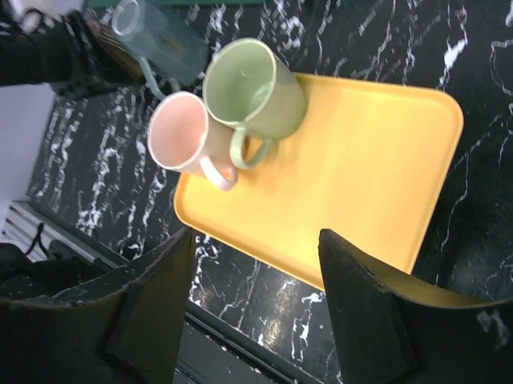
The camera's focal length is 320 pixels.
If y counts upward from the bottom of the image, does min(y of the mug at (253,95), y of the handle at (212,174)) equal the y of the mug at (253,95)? No
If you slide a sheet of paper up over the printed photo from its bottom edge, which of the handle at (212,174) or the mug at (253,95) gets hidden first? The handle
